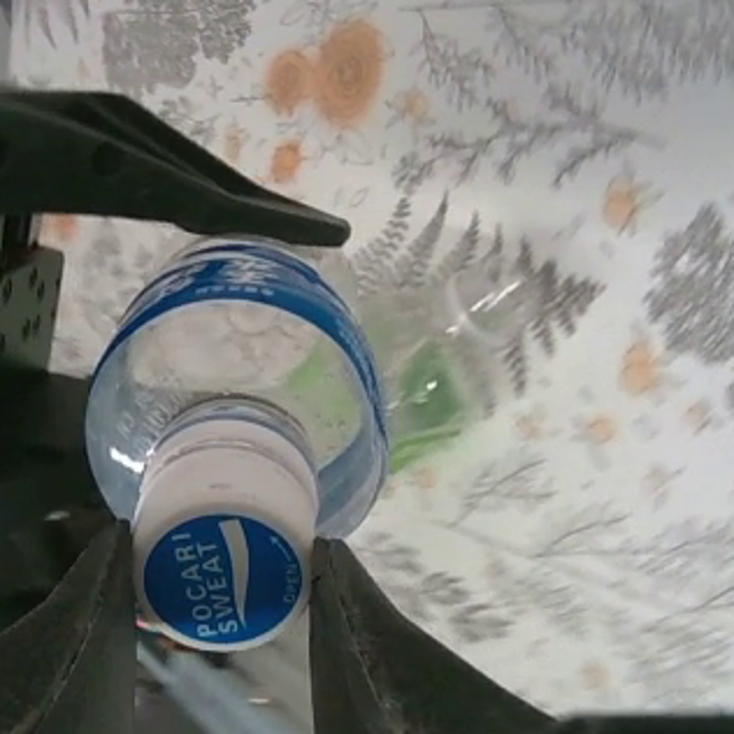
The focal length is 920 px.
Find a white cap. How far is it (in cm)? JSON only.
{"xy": [228, 495], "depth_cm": 13.6}
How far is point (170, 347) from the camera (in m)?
0.18
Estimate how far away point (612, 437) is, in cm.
33.4
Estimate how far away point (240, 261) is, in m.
0.19
